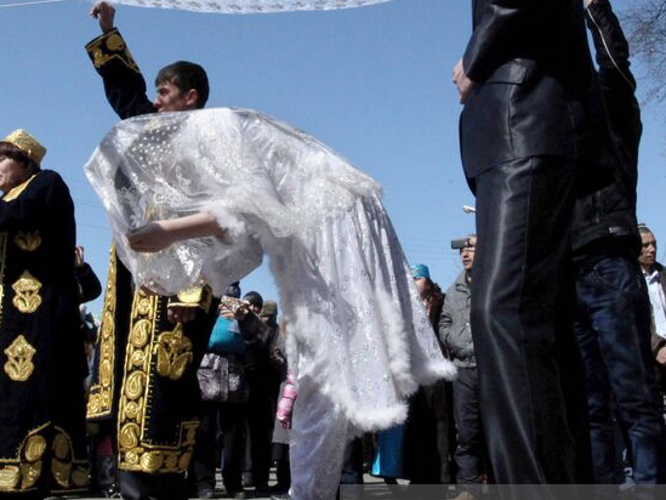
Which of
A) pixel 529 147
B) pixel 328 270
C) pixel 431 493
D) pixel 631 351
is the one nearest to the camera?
pixel 529 147

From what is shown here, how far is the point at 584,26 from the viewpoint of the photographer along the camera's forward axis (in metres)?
2.80

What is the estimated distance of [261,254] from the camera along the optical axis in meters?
3.53

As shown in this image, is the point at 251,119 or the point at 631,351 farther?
the point at 631,351

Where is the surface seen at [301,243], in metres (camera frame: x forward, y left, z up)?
(3.41, 0.10, 0.02)

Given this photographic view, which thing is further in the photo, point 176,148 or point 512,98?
point 176,148

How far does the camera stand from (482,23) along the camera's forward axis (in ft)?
8.57

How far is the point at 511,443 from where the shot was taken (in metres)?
2.43

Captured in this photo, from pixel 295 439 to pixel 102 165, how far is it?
1119 mm

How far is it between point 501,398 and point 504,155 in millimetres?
582

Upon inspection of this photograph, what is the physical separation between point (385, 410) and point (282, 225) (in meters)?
0.68

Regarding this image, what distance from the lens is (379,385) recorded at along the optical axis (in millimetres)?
3291

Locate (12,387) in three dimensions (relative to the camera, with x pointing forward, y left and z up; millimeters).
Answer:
(4782, 1460, -623)

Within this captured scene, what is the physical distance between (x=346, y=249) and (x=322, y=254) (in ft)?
0.27

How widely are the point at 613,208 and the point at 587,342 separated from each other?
70cm

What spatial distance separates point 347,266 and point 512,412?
1.08 meters

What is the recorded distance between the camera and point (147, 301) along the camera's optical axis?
427 cm

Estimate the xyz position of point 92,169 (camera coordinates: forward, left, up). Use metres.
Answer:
(3.45, 0.80, 0.27)

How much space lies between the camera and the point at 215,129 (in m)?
3.48

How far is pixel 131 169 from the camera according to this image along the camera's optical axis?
3.51 m

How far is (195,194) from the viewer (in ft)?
11.4

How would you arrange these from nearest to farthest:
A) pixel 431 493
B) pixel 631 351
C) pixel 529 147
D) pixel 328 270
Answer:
pixel 529 147 → pixel 328 270 → pixel 631 351 → pixel 431 493

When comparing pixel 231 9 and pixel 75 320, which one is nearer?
pixel 231 9
